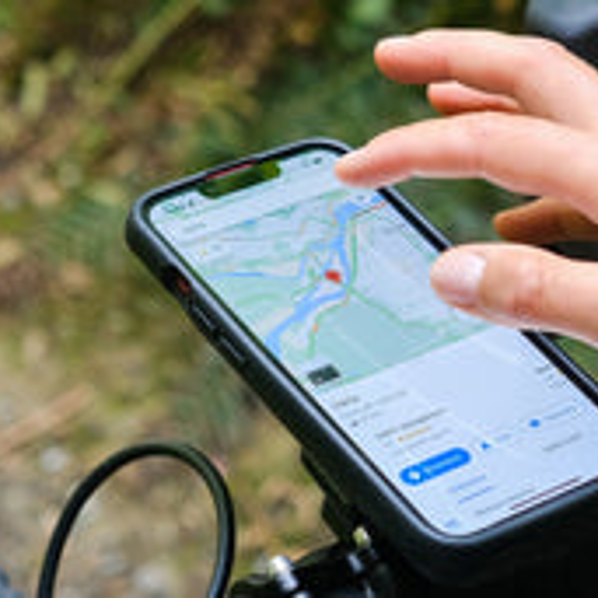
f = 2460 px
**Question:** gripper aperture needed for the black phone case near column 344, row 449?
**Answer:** 67 mm

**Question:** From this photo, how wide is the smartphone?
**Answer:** 67 mm

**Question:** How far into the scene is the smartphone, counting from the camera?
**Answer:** 658 mm

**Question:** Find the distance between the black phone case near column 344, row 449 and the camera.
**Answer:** 617 mm

